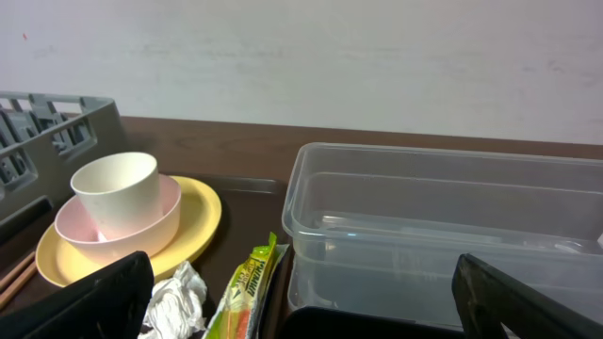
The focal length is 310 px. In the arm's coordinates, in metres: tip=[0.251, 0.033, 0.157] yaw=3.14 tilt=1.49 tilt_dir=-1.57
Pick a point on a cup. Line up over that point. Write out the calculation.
Cup: pixel (130, 201)
Going straight down, the gripper lands: below the picture
Offset right in the picture: about -0.158 m
Offset up in the picture: about 0.162 m
Picture right, in the arm's axes = (cos(yaw), sin(yaw)) = (cos(3.14), sin(3.14)) = (-1.000, 0.002)
Picture up, in the arm's axes = (-sin(yaw), cos(yaw)) = (-0.002, -1.000)
Move = offset right * picture right + offset up * picture up = -0.158 * (-1.000, 0.002) + 0.162 * (-0.002, -1.000) = (0.158, -0.162) m
Target = tip + move = (0.251, 0.033) + (0.158, -0.162) = (0.409, -0.129) m
Distance to move = sqrt(0.158^2 + (-0.162)^2) = 0.226 m
Already lined up (within 0.02 m)? 0.226 >= 0.02, so no
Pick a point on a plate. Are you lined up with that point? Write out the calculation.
Plate: pixel (63, 265)
Going straight down, the gripper lands: below the picture
Offset right in the picture: about -0.242 m
Offset up in the picture: about 0.150 m
Picture right, in the arm's axes = (cos(yaw), sin(yaw)) = (cos(3.14), sin(3.14)) = (-1.000, 0.002)
Picture up, in the arm's axes = (-sin(yaw), cos(yaw)) = (-0.002, -1.000)
Move = offset right * picture right + offset up * picture up = -0.242 * (-1.000, 0.002) + 0.150 * (-0.002, -1.000) = (0.242, -0.150) m
Target = tip + move = (0.251, 0.033) + (0.242, -0.150) = (0.493, -0.117) m
Distance to move = sqrt(0.242^2 + (-0.150)^2) = 0.285 m
Lined up (within 0.02 m)? 0.285 >= 0.02, so no
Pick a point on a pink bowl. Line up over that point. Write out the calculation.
Pink bowl: pixel (73, 224)
Going straight down, the gripper lands: below the picture
Offset right in the picture: about -0.228 m
Offset up in the picture: about 0.168 m
Picture right, in the arm's axes = (cos(yaw), sin(yaw)) = (cos(3.14), sin(3.14)) = (-1.000, 0.002)
Picture up, in the arm's axes = (-sin(yaw), cos(yaw)) = (-0.002, -1.000)
Move = offset right * picture right + offset up * picture up = -0.228 * (-1.000, 0.002) + 0.168 * (-0.002, -1.000) = (0.228, -0.168) m
Target = tip + move = (0.251, 0.033) + (0.228, -0.168) = (0.479, -0.135) m
Distance to move = sqrt(0.228^2 + (-0.168)^2) = 0.283 m
Already lined up (within 0.02 m)? 0.283 >= 0.02, so no
